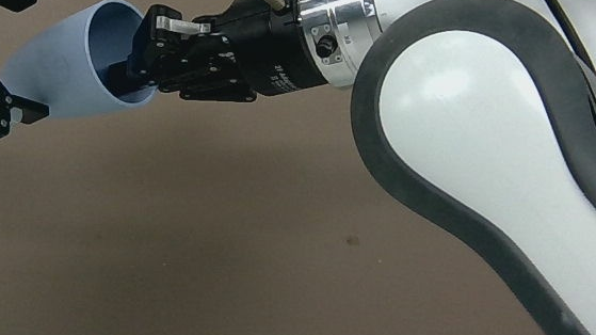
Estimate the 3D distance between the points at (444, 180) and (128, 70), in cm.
29.0
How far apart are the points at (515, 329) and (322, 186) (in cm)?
27.1
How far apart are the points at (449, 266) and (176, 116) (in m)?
0.359
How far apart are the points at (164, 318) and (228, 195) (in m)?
0.157
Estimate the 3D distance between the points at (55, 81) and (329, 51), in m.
0.196
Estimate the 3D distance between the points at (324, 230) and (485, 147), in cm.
56.9
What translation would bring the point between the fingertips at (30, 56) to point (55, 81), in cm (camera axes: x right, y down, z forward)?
2.7, 1.9, -3.4
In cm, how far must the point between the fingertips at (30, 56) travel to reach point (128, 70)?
7.4
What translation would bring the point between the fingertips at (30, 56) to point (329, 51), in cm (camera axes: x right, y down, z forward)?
20.7, 0.1, -11.1
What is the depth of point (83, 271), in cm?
83.6
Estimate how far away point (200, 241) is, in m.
0.838
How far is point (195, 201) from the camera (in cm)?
84.0
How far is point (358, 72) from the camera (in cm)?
33.9
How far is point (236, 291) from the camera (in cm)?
83.5
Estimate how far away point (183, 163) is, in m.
0.843
